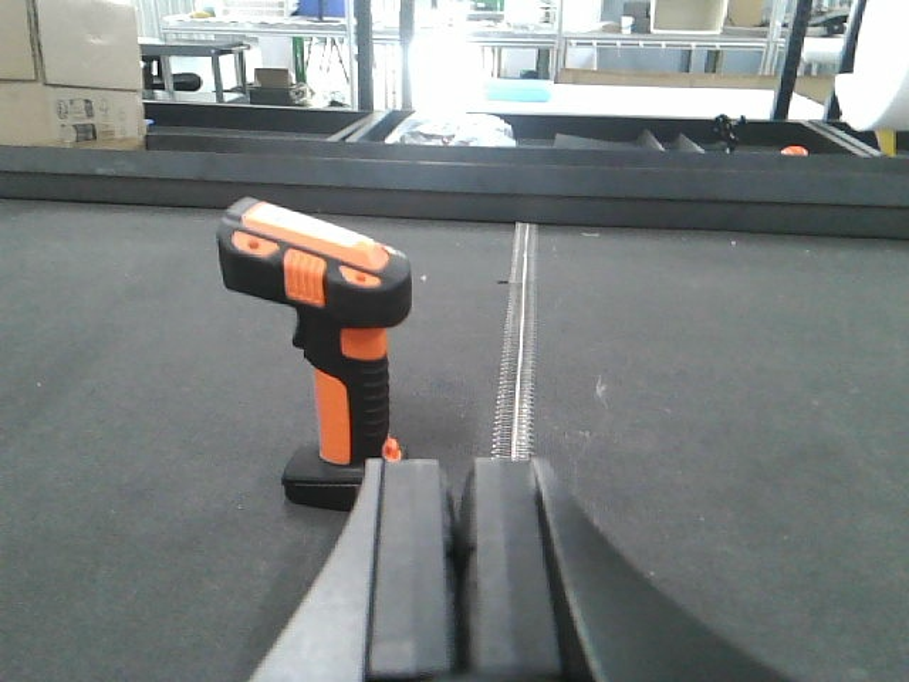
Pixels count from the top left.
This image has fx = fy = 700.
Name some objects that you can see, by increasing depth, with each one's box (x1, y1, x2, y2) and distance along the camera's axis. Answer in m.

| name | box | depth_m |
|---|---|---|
| orange black handheld scanner | [217, 197, 412, 466] | 0.372 |
| cardboard box | [0, 82, 145, 149] | 1.014 |
| cardboard box | [31, 0, 142, 92] | 1.067 |
| clear plastic bag | [386, 112, 516, 146] | 1.662 |

